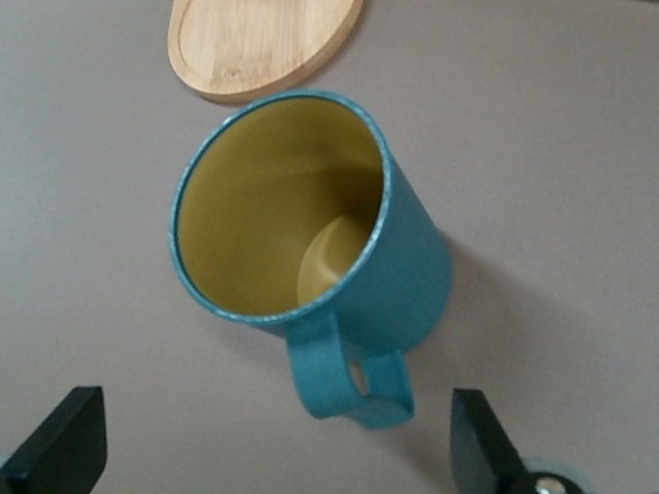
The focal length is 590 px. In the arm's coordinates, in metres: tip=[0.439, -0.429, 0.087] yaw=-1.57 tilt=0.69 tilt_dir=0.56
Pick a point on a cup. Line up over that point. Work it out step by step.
Cup: pixel (311, 224)
Going straight down, the gripper lands at: (384, 448)
Error right in the picture ≈ -0.020 m
Error up in the picture ≈ 0.094 m
Picture right, in the arm's axes = (cos(yaw), sin(yaw)) = (cos(-1.57), sin(-1.57)) = (0.001, -1.000)
Picture up, in the arm's axes = (-sin(yaw), cos(yaw)) = (1.000, 0.001)
Move = error right × picture right + error up × picture up = -0.020 × (0.001, -1.000) + 0.094 × (1.000, 0.001) = (0.094, 0.020) m
Target = tip + move = (0.439, -0.429) + (0.094, 0.020) = (0.533, -0.409) m
Length of the move = √(0.094² + 0.020²) = 0.096 m
Lined up before moving (within 0.02 m)? 0.096 ≥ 0.02, so no
